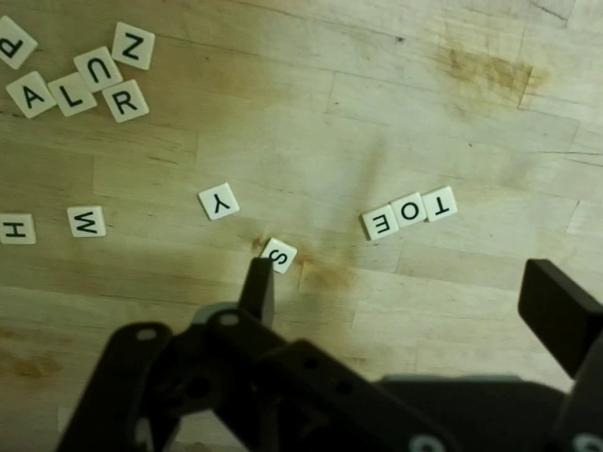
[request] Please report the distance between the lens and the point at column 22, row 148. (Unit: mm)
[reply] 260 millimetres
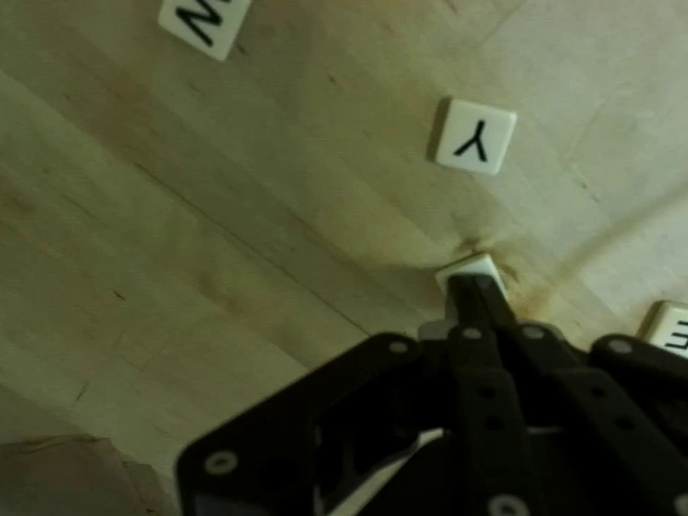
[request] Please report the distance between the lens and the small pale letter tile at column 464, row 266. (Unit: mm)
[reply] 169 millimetres
